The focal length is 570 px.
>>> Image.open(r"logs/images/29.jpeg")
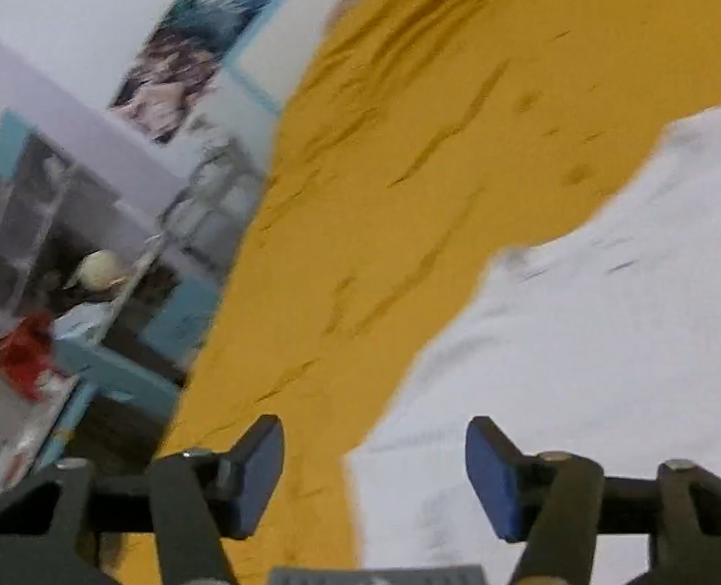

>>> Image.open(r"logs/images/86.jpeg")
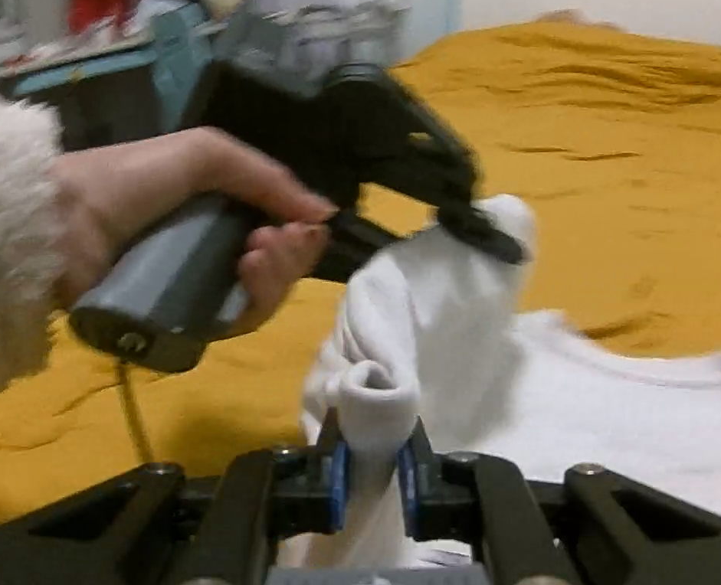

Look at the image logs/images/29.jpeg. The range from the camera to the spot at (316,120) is 136 cm.
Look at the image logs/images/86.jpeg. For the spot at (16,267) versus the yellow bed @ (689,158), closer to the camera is the spot at (16,267).
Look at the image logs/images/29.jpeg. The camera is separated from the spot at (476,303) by 41 cm.
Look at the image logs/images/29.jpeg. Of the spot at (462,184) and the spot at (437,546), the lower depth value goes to the spot at (437,546).
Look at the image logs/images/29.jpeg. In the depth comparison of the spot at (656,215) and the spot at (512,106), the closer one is the spot at (656,215).
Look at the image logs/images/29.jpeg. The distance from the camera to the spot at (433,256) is 58 cm.
